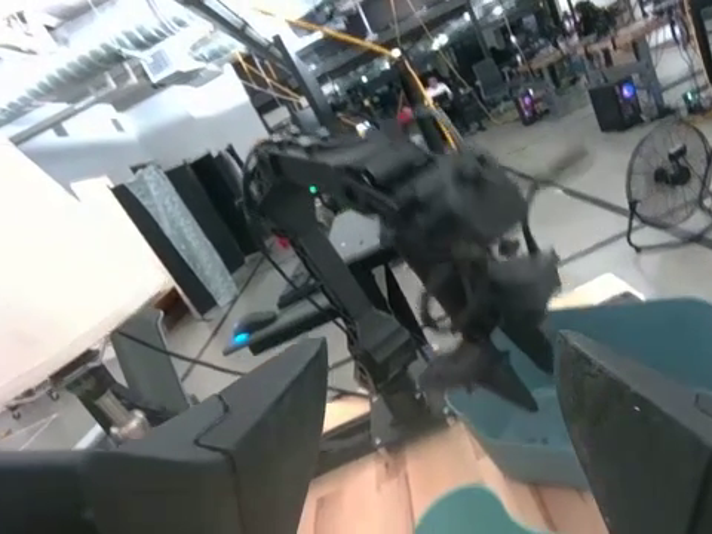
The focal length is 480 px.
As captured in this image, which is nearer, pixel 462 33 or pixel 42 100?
pixel 42 100

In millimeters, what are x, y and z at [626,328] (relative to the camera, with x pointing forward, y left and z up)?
(535, -318, -72)

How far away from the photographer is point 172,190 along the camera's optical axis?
5.410 metres

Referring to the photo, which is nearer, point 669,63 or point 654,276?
point 654,276

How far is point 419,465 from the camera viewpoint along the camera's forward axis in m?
0.634

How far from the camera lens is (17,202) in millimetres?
442

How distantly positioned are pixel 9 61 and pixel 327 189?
197.00 inches

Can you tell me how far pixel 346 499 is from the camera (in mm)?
643

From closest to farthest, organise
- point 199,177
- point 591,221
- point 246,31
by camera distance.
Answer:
point 591,221 → point 246,31 → point 199,177

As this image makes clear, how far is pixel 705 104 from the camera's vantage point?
139.28 inches

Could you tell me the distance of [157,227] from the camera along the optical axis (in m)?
5.240

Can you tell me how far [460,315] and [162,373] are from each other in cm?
150.6

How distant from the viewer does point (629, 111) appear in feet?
13.871

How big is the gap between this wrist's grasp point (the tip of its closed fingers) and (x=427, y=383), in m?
0.309

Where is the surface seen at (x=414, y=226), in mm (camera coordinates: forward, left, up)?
(401, -50, 34)

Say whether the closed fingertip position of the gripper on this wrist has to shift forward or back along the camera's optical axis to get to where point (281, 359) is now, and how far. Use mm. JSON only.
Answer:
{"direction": "back", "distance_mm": 20}

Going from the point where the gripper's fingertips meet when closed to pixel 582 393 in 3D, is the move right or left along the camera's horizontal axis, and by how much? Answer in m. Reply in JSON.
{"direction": "right", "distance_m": 0.023}

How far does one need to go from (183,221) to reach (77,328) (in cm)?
523.1

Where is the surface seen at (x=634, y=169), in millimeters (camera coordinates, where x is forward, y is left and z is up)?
(2350, -1436, 502)

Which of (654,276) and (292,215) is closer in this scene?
(292,215)

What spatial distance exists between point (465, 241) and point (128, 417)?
17.38 inches

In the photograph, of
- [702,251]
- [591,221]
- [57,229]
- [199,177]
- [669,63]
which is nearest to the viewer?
[57,229]

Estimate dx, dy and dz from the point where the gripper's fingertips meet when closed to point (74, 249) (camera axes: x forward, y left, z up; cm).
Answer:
(35.4, 27.6, 3.5)

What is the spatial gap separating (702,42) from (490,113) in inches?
93.32

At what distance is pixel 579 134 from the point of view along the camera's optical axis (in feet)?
16.170

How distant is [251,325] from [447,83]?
497.3cm

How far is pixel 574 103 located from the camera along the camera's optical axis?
5.472 meters
